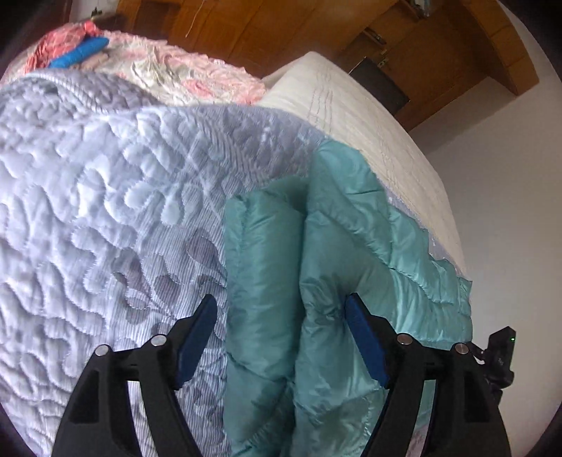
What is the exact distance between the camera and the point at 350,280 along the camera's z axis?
0.132 m

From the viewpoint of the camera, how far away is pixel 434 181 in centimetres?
79.2

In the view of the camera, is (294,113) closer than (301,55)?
Yes

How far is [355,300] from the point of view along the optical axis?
0.107 meters

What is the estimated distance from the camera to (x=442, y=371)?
54 millimetres

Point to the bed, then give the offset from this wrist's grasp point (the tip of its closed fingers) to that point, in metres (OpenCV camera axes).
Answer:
(369, 116), offset (0.274, -0.409, 0.414)

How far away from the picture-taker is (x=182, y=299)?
12.0 centimetres

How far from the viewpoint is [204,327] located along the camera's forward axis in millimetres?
90

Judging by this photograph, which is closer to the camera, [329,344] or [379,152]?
[329,344]

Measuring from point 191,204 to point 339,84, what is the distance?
657 mm

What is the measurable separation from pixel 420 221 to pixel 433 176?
0.586 metres

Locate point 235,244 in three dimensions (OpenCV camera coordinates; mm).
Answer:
(-28, 3, 132)

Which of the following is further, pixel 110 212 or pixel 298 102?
pixel 298 102

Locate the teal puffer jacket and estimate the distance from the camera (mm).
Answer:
(316,266), 118 mm

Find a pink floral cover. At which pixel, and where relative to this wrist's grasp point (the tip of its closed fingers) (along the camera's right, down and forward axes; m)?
(197,70), offset (-0.352, -0.747, 0.529)

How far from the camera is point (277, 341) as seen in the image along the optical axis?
0.108m

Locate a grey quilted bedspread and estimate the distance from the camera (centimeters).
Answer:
(105, 196), 10.2 centimeters

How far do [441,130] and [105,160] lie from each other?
2678 mm

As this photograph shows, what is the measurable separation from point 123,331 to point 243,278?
0.266ft

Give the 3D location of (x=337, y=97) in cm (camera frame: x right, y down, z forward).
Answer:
(15.0, -36.8, 46.2)

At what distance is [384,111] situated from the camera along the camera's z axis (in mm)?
736
